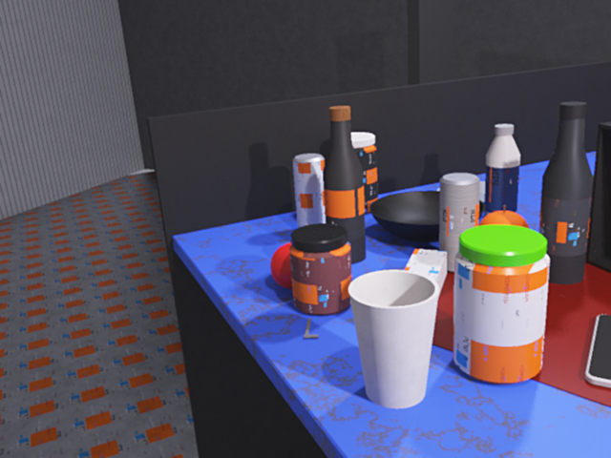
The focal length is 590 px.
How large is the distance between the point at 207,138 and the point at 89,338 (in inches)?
60.14

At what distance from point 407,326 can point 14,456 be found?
5.139ft

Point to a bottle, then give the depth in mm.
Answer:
[567, 198], 744 mm

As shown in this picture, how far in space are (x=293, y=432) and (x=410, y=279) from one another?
0.847 metres

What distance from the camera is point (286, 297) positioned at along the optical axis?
2.639 ft

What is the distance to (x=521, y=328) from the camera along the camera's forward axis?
21.89 inches

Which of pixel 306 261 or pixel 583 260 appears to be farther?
pixel 583 260

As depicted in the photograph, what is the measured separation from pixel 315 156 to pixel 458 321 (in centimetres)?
49.0

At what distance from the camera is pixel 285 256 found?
79.8 centimetres

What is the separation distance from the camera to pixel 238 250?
3.233 feet

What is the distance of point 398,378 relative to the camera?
544 millimetres

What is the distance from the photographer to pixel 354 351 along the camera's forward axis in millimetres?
661

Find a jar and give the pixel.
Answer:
(500,302)

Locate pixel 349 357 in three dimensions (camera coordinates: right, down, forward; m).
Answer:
(0.049, 0.140, 0.651)

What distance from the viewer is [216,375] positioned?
1194 millimetres

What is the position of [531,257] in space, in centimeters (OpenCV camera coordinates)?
(20.4, 2.5, 53.9)

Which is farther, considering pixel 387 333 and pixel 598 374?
pixel 598 374

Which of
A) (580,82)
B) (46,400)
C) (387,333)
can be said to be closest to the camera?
(387,333)

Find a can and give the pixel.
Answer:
(456,211)

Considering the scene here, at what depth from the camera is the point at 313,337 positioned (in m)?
0.692
